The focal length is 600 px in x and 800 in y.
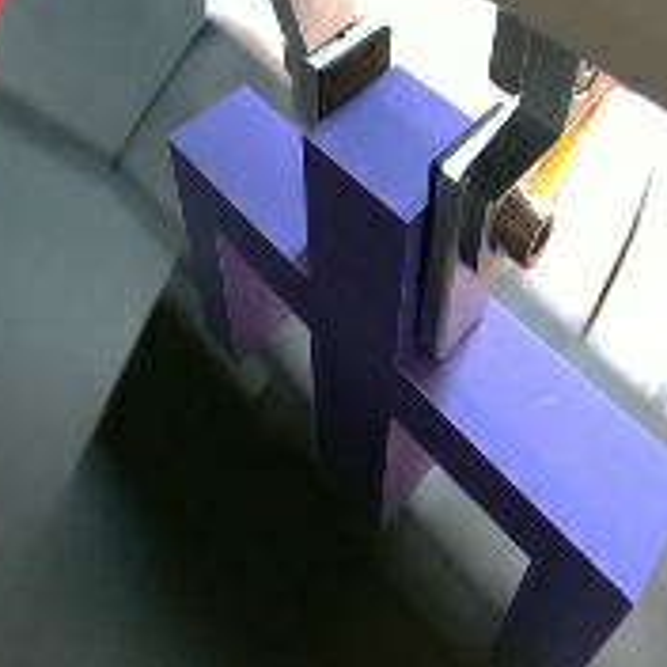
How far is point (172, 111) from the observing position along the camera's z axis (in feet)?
1.77

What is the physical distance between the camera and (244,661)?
0.468 feet

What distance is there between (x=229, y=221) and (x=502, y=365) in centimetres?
8.3

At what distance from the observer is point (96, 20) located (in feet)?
1.58

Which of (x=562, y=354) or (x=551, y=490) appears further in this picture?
(x=562, y=354)

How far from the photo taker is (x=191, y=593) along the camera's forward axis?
0.15 meters

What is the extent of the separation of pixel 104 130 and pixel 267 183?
36.2 centimetres

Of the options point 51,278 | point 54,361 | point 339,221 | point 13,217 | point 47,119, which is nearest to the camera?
point 339,221

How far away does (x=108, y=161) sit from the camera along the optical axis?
49.0 cm

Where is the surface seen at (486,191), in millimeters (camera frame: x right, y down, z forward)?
(28, -19, 106)

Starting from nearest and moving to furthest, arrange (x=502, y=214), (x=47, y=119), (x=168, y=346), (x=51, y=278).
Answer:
(x=502, y=214) → (x=168, y=346) → (x=51, y=278) → (x=47, y=119)

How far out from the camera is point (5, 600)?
0.12 metres

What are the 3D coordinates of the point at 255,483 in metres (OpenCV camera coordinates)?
(-0.019, 0.028, 0.147)

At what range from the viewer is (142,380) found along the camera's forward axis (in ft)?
0.53

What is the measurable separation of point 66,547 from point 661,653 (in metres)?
0.33

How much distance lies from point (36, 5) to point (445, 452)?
0.42 metres

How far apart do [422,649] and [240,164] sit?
0.365 feet

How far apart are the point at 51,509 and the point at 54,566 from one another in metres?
0.02

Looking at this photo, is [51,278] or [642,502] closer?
[642,502]

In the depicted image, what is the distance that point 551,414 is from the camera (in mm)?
131

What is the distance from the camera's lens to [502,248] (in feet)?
0.37

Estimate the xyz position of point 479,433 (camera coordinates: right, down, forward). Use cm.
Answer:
(3.2, 1.7, 12.8)

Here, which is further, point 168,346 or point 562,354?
point 562,354
